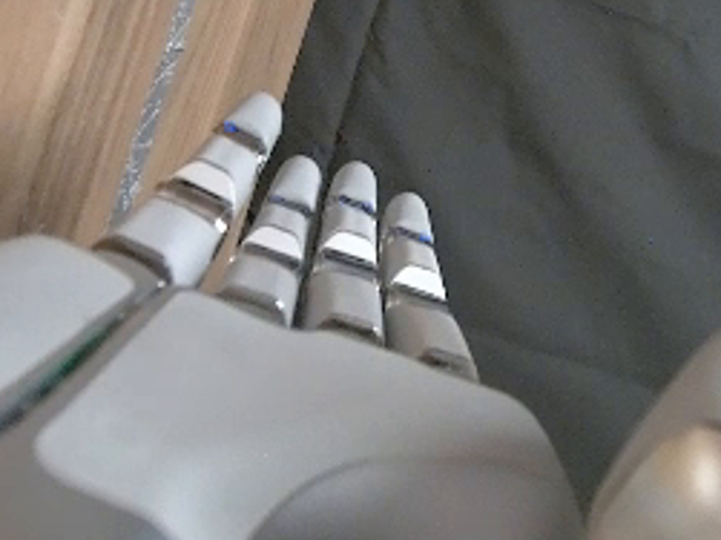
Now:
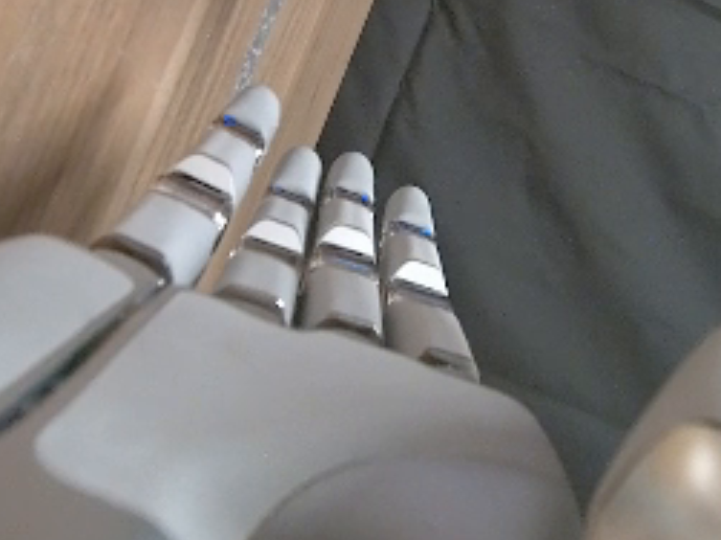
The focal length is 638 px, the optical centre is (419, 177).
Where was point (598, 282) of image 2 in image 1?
[588, 229]
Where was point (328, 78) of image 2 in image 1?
[288, 29]
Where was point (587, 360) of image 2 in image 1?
[580, 310]
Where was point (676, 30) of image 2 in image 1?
out of view
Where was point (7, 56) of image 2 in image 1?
out of view
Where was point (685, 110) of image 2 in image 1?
[668, 42]
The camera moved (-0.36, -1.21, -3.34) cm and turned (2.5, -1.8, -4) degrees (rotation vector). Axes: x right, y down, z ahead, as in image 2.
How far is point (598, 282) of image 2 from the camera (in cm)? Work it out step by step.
Same point in image 1: (588, 229)
Lens distortion: small, but non-square pixels can throw off triangulation
Depth by eye ≈ 58.9 cm
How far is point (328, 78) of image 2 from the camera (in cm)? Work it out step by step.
Same point in image 1: (288, 29)
Lens distortion: small, but non-square pixels can throw off triangulation
Depth by eye ≈ 51.4 cm
